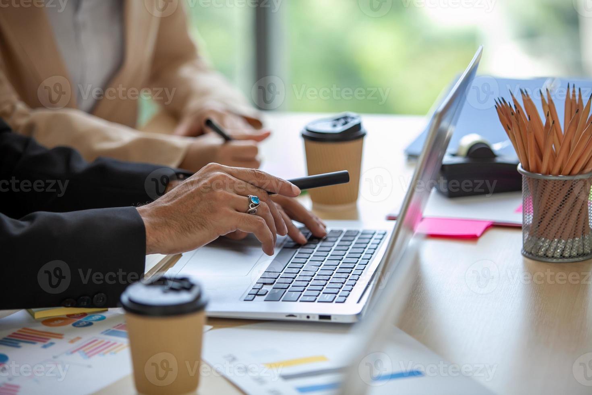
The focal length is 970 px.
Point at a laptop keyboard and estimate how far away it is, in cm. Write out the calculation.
Position in the image: (317, 267)
Edges: (244, 299), (386, 233)
Size in the image = √((386 - 244)² + (299 - 233)²) = 157 px
True size ≈ 19.5 cm
Depth = focal length · true size / size in the image = 970 · 19.5 / 157 = 120.5 cm
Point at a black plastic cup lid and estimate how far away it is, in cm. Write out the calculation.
Position in the image: (163, 297)
Edges: (120, 299), (203, 296)
Size in the image = √((203 - 120)² + (299 - 296)²) = 83 px
True size ≈ 8.0 cm
Depth = focal length · true size / size in the image = 970 · 8.0 / 83 = 93.5 cm
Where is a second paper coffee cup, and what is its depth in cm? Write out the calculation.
Position in the image: (335, 156)
Edges: (334, 208), (336, 116)
Size in the image = √((336 - 334)² + (208 - 116)²) = 92 px
True size ≈ 13.9 cm
Depth = focal length · true size / size in the image = 970 · 13.9 / 92 = 146.6 cm
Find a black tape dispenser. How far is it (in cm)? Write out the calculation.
Position in the image: (478, 170)
Edges: (440, 169), (517, 171)
Size in the image = √((517 - 440)² + (171 - 169)²) = 77 px
True size ≈ 11.9 cm
Depth = focal length · true size / size in the image = 970 · 11.9 / 77 = 149.9 cm
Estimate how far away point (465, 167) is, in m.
1.486
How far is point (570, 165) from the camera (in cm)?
120.1
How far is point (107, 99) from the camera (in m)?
1.928
